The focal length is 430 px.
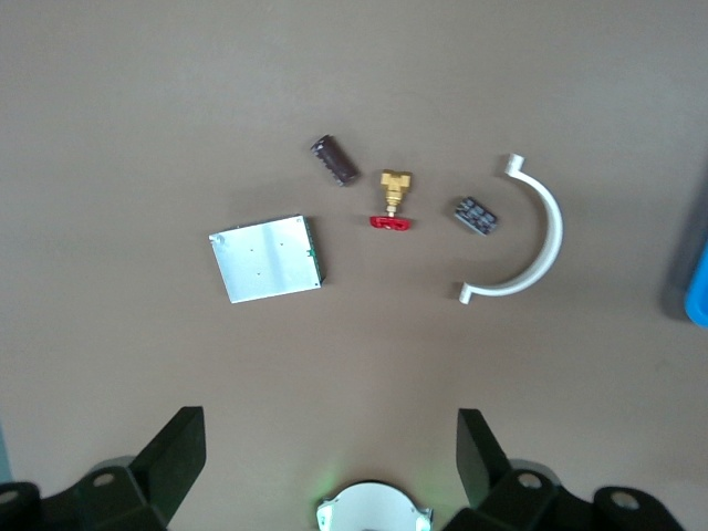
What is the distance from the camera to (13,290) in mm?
657

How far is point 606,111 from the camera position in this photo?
0.506 metres

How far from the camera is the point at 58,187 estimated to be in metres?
0.600

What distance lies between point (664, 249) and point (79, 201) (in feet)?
2.611

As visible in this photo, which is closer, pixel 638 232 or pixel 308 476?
pixel 638 232

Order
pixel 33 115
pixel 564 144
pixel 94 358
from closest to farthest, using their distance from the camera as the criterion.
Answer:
pixel 564 144
pixel 33 115
pixel 94 358

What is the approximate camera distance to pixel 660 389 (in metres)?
0.607

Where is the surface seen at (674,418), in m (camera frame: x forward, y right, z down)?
(0.619, 0.461, 0.216)

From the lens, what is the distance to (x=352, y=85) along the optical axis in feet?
1.723

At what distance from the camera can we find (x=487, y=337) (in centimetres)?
60.8

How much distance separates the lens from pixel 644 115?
1.651 ft

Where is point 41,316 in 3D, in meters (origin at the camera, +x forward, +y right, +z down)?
(0.667, -0.496, 0.074)

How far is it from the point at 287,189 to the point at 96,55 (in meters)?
0.292

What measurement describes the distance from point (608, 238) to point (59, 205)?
0.756m

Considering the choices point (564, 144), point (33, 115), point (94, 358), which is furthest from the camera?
point (94, 358)

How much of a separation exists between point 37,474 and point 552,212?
96.0 cm

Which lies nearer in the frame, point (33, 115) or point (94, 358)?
point (33, 115)

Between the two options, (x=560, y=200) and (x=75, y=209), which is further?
(x=75, y=209)

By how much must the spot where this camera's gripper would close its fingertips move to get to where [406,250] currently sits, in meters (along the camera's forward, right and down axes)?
(0.417, 0.077, -0.089)

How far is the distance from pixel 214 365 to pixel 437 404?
349 mm

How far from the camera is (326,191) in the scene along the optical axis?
56.8 cm

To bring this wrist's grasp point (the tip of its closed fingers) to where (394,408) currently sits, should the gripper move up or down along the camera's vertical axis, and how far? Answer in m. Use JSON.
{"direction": "down", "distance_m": 0.151}

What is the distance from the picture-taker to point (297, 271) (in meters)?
0.565

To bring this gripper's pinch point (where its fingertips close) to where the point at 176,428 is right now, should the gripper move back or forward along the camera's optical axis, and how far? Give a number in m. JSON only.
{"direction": "back", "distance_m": 0.032}

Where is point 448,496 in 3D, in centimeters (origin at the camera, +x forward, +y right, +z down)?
(70.0, 15.0, 37.2)

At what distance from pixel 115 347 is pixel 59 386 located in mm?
138

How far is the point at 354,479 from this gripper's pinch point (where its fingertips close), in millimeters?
613
